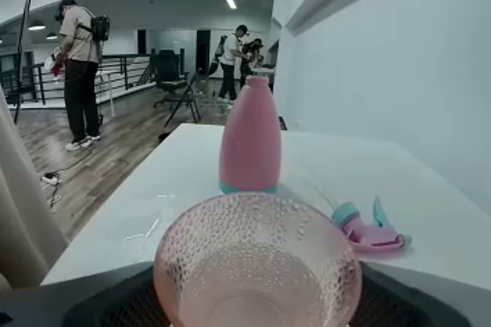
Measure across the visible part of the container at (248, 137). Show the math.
Real size ≈ 7.5 cm
Opposite edges: (222, 134), (280, 134)
Apparent size = 280 - 222 = 58 px
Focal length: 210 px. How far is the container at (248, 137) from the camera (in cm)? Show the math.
Distance from the camera = focal length · real size / apparent size = 210 · 7.5 / 58 = 27.2 cm
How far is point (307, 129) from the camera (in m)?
1.862
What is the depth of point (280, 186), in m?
0.307
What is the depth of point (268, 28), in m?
4.528
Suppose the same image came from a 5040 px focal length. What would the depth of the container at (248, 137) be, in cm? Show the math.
Distance from the camera = focal length · real size / apparent size = 5040 · 7.5 / 58 = 651.7 cm
